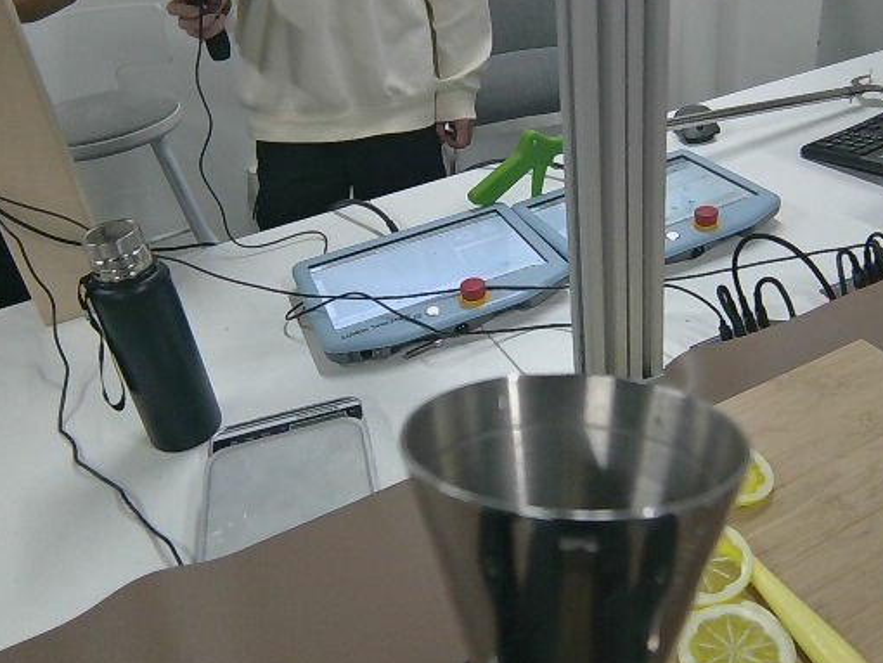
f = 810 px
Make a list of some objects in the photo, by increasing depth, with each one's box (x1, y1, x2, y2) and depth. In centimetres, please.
lemon slice: [694, 526, 753, 606]; 45.2 cm
lemon slice: [736, 450, 776, 507]; 50.9 cm
clear plastic tray: [197, 398, 377, 561]; 69.2 cm
green clamp: [467, 130, 563, 206]; 107.6 cm

